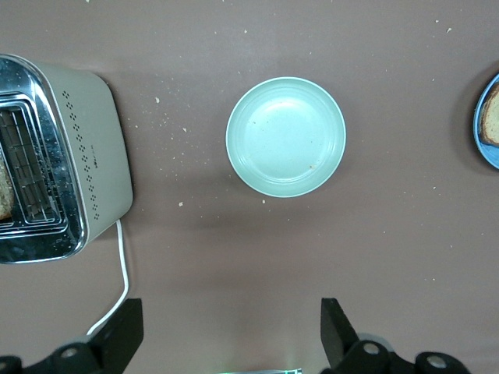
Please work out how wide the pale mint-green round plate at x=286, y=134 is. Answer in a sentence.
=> That'd be about 19.8cm.
